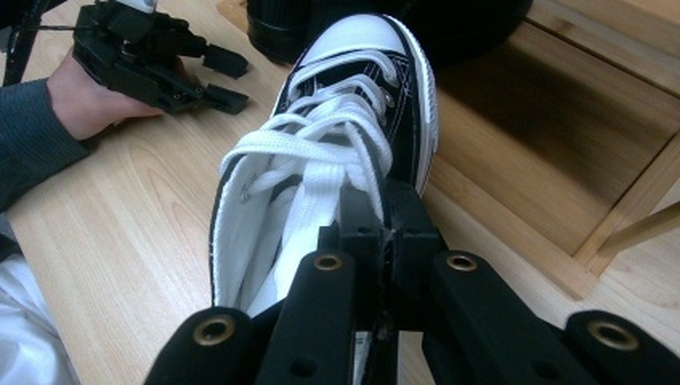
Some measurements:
[INFO] deeper object, the surface at (241, 61) vs the surface at (501, 292): The surface at (241, 61)
[INFO] depth excess of the surface at (456, 61) over the surface at (84, 299): 5.6 cm
[INFO] measured distance the surface at (26, 337) to the surface at (84, 299): 6.4 cm
[INFO] the surface at (26, 337) z distance from camera: 29.1 cm
[INFO] the surface at (451, 175) distance from viewpoint: 28.8 cm
